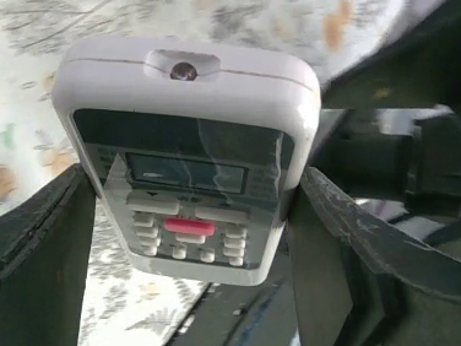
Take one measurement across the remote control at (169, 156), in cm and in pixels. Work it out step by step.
Actual size: about 5.0 cm
Edge pixels: (74, 143), (301, 175)
Size in the image = sqrt((301 - 74)^2 + (175 - 143)^2) = 229 px
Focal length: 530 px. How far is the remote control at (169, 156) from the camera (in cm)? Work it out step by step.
Depth = focal length * actual size / size in the image = 530 * 5.0 / 229 = 11.6 cm
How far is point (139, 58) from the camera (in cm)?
10.4
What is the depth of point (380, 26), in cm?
62.3
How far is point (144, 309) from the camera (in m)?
0.314
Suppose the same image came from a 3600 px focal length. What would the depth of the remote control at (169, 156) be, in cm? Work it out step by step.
Depth = focal length * actual size / size in the image = 3600 * 5.0 / 229 = 78.6 cm
